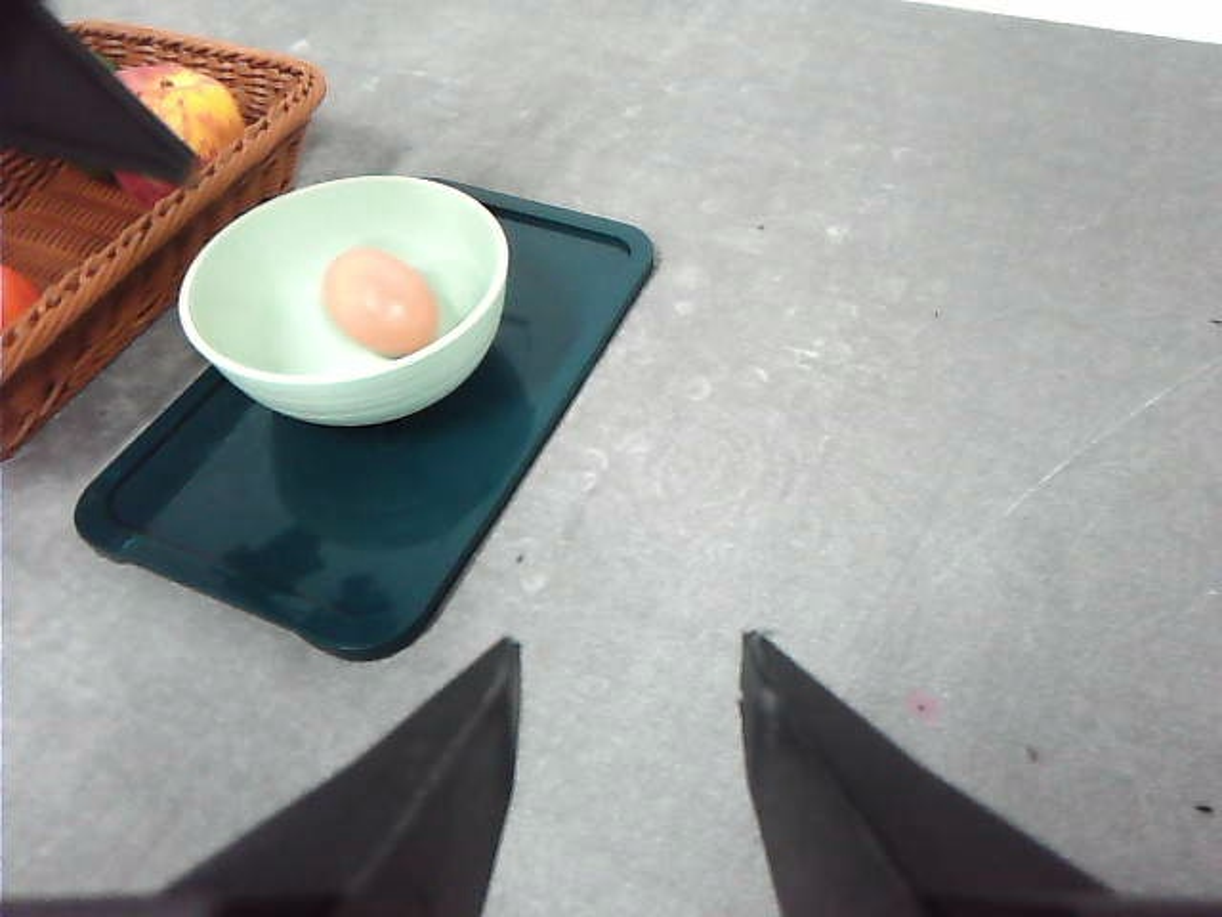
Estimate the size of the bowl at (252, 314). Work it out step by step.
True size ≈ 13.2 cm
Edges: (180, 300), (503, 300)
Size in the image = 503 - 180 = 323 px
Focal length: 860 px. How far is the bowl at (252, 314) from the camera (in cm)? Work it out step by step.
Distance = focal length × true size / size in the image = 860 × 13.2 / 323 = 35.1 cm
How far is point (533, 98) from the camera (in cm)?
56.5
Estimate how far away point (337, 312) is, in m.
0.394
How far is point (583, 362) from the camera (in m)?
0.404
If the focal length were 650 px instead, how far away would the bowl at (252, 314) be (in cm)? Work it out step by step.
Distance = focal length × true size / size in the image = 650 × 13.2 / 323 = 26.6 cm
